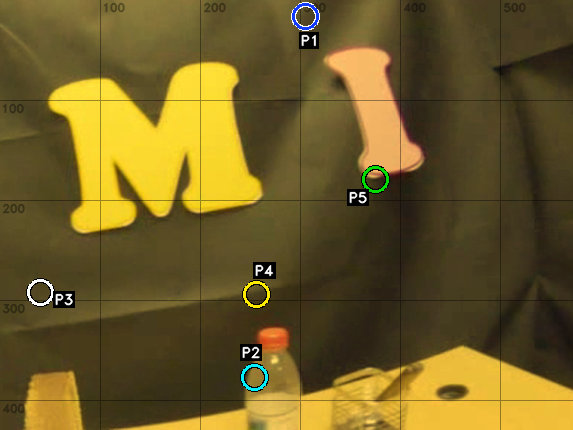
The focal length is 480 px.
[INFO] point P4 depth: 34.8 inches
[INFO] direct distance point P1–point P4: 26.5 inches
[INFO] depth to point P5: 39.5 inches
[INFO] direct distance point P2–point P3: 17.5 inches
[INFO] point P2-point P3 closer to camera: point P2
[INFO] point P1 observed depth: 38.3 inches
